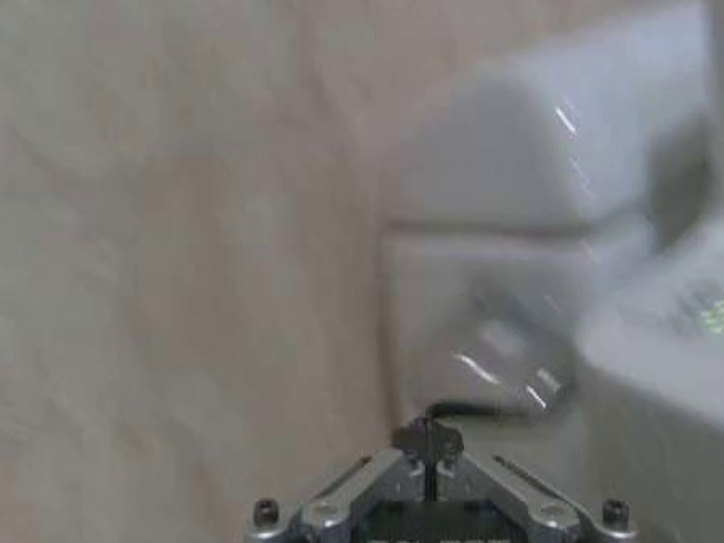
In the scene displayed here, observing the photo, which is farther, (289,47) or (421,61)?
(421,61)

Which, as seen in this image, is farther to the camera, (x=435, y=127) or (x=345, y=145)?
(x=345, y=145)

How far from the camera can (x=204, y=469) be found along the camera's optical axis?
0.30 m

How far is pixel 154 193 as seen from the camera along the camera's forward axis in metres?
0.29

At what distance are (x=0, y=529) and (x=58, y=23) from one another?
0.597 ft

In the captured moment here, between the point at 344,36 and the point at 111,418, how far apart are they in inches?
8.60

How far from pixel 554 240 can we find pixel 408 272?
10.7cm

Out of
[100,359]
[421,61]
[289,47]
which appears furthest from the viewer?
[421,61]

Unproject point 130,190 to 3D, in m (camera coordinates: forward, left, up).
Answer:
(0.283, 0.120, 0.031)

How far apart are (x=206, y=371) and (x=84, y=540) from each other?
8.3 cm

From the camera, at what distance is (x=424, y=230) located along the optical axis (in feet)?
1.03

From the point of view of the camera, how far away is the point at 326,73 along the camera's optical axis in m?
0.34

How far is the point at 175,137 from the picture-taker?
294mm

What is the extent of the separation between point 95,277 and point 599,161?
24.6 centimetres

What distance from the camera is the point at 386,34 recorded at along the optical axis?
36.4cm

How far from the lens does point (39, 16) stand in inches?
10.44

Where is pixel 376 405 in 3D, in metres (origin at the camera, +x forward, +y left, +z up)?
(0.355, -0.010, -0.068)

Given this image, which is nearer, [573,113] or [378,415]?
[573,113]

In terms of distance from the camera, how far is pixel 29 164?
262mm

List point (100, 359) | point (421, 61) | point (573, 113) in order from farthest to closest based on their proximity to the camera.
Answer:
point (421, 61), point (100, 359), point (573, 113)

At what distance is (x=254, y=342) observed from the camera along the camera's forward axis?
31.3 cm

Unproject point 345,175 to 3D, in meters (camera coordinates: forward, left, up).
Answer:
(0.346, 0.010, 0.047)

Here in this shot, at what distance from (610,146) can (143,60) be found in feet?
0.78
